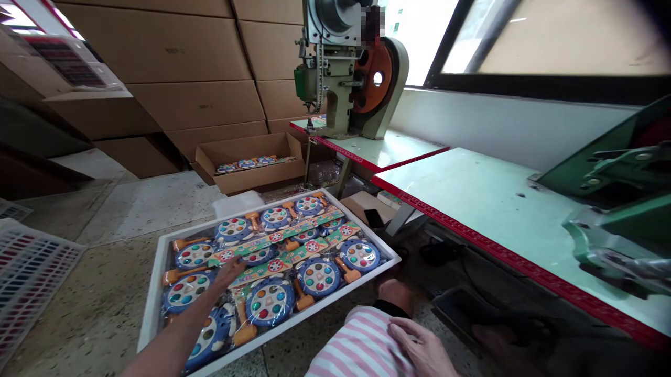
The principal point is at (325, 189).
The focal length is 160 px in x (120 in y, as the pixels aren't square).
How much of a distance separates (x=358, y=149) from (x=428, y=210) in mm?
548

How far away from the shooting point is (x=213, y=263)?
2.114ft

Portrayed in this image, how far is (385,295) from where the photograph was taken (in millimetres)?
530

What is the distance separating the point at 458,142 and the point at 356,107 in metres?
0.61

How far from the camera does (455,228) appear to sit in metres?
0.40

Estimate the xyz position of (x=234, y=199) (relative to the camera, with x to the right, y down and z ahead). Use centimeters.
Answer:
(-59.0, 8.7, 107.3)

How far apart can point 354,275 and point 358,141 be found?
34.16 inches

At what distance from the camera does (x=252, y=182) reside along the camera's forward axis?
1.25 m

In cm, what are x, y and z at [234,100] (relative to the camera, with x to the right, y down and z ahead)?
(-70.2, -92.1, 128.1)

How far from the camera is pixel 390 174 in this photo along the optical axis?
56.4 cm

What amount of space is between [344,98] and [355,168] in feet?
3.08

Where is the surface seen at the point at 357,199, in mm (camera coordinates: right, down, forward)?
(224, 87, 1138)

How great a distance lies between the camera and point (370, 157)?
31.22 inches

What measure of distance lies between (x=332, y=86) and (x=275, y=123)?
91.0cm

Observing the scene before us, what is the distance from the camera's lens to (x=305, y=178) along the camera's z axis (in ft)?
4.91

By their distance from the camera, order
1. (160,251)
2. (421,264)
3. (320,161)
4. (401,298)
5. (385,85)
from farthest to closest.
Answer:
(320,161) > (421,264) > (385,85) > (160,251) > (401,298)

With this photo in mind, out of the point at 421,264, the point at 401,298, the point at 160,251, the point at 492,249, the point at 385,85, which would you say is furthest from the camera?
the point at 421,264

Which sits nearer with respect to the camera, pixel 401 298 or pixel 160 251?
pixel 401 298

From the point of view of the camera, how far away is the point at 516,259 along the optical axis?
33.0 cm

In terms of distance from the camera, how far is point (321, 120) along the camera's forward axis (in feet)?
4.10

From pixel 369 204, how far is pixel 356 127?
0.67 m

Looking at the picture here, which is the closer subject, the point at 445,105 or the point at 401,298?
the point at 401,298

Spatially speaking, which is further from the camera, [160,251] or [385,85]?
[385,85]
